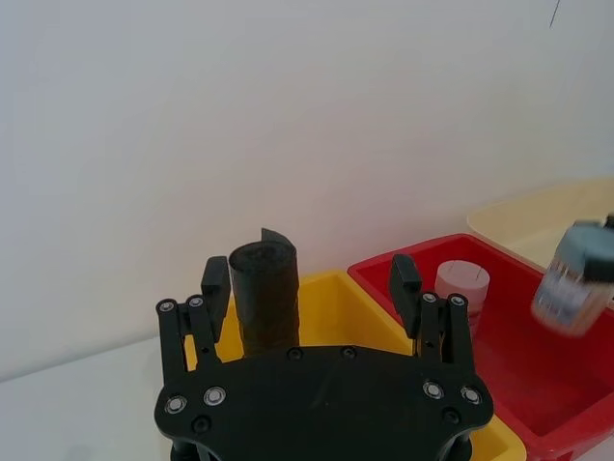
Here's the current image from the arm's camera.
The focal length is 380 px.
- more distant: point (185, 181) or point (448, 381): point (185, 181)
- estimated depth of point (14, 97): 11.8 in
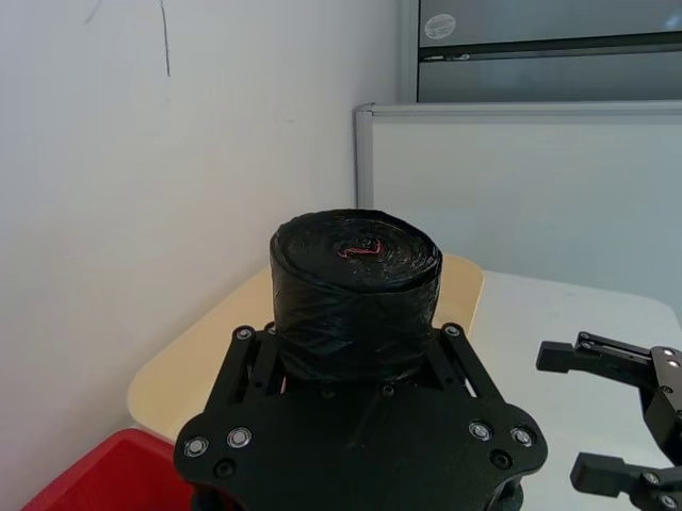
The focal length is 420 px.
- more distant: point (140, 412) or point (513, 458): point (140, 412)
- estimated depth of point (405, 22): 39.2 in
